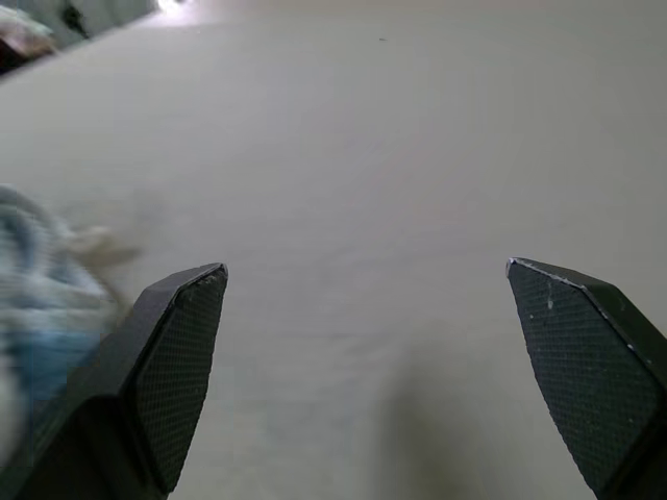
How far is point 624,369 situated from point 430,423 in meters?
0.07

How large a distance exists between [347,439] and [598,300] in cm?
8.3

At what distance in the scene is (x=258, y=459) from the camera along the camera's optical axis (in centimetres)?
11.6

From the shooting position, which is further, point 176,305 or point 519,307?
point 519,307

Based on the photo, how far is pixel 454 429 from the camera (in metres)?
0.12

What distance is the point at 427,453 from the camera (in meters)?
0.11

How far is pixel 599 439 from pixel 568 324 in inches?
0.78

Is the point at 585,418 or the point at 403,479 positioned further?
the point at 403,479

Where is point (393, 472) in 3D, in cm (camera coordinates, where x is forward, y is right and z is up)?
(11.3, 1.8, -6.2)

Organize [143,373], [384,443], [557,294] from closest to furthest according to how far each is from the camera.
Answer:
[143,373]
[557,294]
[384,443]

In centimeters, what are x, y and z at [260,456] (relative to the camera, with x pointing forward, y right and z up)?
(11.7, -2.0, -6.0)

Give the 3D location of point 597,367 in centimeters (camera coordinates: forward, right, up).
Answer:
(6.9, 4.5, -2.0)

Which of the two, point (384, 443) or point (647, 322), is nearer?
point (647, 322)

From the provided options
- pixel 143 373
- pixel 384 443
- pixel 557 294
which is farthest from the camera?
pixel 384 443

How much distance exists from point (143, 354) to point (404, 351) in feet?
0.32

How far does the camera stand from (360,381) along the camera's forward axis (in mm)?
137

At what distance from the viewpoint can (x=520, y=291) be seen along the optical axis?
0.10 m

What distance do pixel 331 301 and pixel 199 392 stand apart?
0.08 metres

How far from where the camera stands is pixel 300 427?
12.7 centimetres

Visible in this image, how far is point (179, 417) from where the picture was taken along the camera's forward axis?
7.2cm

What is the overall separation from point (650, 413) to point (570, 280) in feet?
0.09

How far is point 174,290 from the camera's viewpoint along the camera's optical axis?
0.07 m

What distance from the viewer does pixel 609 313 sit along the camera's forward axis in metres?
0.07
